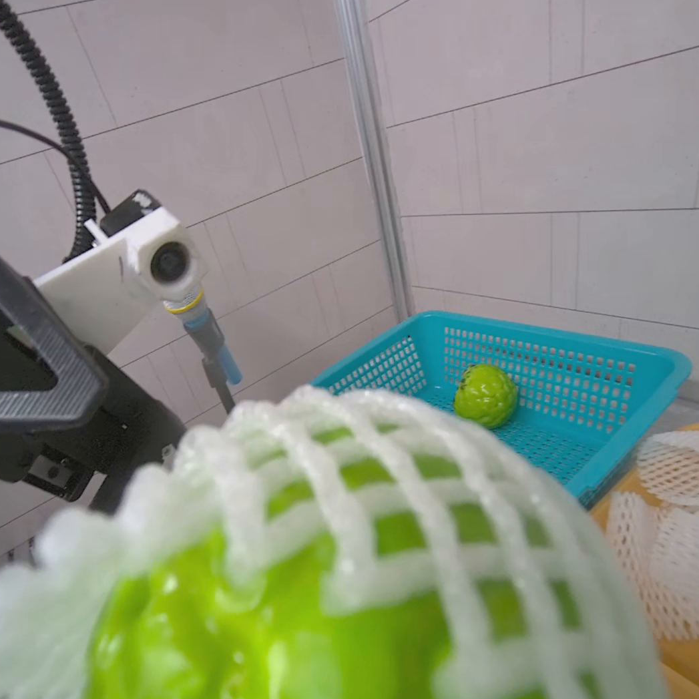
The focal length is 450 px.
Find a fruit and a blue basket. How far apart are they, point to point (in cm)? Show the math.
Fruit: pixel (485, 400), depth ≈ 54.1 cm
Blue basket: pixel (596, 386), depth ≈ 49.7 cm
Offset in the image plane ≈ 11.0 cm
Depth offset = 54.1 - 49.7 = 4.4 cm
Straight-line distance = sqrt(offset in the image plane^2 + depth offset^2) = sqrt(11.0^2 + 4.4^2) = 11.8 cm
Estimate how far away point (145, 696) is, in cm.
5.9
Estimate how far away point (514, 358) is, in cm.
57.0
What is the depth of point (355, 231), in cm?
81.3
